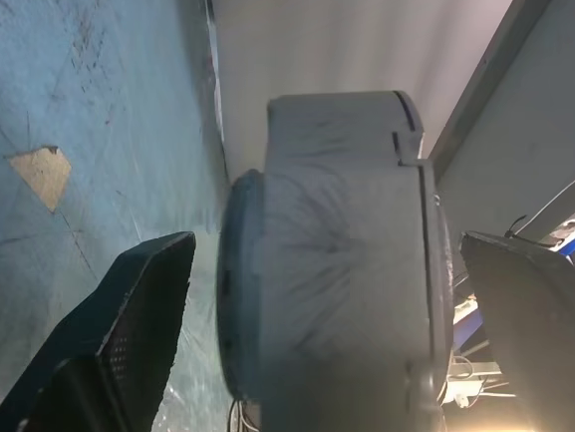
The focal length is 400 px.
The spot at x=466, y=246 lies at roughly 0.10 metres from the camera.
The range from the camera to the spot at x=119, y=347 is 0.06 metres.
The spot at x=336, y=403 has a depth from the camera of 0.06 metres.
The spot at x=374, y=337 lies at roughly 0.06 metres from the camera.
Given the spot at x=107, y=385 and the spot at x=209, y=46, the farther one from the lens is the spot at x=209, y=46.
